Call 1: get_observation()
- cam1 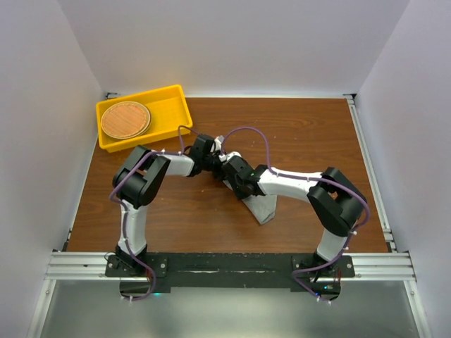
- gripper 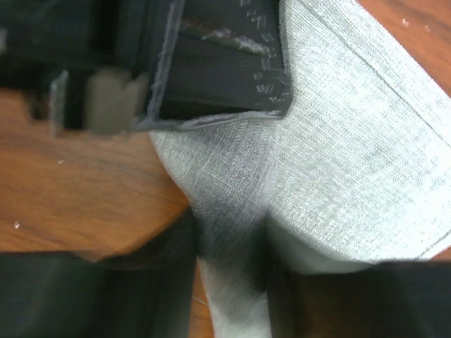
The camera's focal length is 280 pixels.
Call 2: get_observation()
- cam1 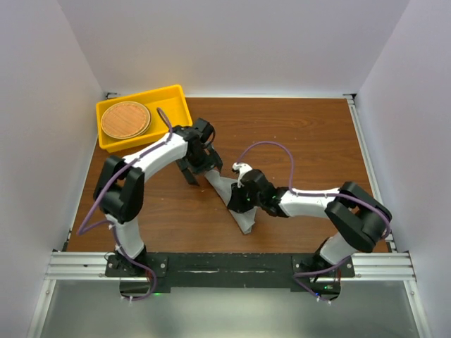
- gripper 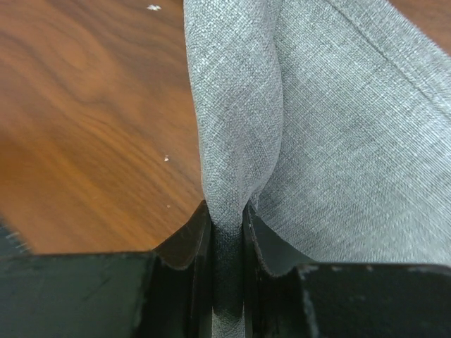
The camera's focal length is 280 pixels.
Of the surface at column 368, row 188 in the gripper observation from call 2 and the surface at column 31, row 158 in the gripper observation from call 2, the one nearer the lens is the surface at column 368, row 188 in the gripper observation from call 2.
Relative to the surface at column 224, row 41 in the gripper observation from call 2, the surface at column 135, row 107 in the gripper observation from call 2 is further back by 0.061 meters.
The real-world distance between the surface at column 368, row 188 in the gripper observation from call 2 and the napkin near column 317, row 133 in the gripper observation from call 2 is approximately 0.034 meters.
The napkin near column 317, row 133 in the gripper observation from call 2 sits 0.132 meters from the camera.
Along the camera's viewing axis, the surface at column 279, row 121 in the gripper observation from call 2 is 0.129 meters out.
